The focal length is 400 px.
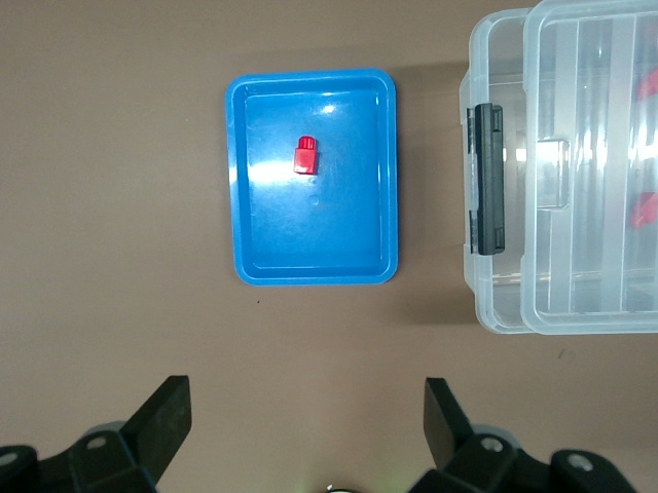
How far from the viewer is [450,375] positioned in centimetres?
67.9

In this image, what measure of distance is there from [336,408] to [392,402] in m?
0.098

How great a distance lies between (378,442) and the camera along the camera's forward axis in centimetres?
70.2

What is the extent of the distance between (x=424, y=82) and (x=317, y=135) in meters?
0.186

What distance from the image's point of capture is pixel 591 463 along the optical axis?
0.307 ft

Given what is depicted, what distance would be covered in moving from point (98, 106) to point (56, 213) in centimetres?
19.8

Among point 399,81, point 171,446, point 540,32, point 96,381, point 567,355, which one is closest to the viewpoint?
point 171,446

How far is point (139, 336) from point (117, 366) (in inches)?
2.83

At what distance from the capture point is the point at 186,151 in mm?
657

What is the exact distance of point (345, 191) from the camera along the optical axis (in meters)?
0.651

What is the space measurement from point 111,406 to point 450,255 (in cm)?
66.3

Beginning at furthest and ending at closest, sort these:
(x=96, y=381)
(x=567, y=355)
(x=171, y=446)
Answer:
(x=96, y=381) → (x=567, y=355) → (x=171, y=446)

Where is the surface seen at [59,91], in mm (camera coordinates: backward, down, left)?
(-656, -264, 454)

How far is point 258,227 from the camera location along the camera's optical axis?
0.666 metres

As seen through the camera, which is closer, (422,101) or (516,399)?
(422,101)

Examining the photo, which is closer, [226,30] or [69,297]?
[226,30]

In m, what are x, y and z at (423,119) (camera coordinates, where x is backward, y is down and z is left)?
(-0.629, -0.208, -0.144)

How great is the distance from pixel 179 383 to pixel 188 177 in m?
0.577

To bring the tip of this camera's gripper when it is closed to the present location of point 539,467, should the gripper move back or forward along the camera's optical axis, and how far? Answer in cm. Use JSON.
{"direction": "back", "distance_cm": 6.2}

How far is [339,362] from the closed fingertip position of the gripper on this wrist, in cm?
54.0

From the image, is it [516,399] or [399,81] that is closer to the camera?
[399,81]

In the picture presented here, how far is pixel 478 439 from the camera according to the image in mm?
108

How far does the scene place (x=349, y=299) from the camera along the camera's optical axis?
67.2 centimetres

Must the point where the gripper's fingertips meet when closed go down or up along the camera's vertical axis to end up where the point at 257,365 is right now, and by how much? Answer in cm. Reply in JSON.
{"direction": "down", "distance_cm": 13.8}

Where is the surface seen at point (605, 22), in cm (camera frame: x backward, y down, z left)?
(-44.0, -25.5, -30.4)

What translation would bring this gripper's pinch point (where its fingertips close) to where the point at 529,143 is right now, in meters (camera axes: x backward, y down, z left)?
(-0.259, -0.177, -0.222)

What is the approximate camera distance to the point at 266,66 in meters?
0.632
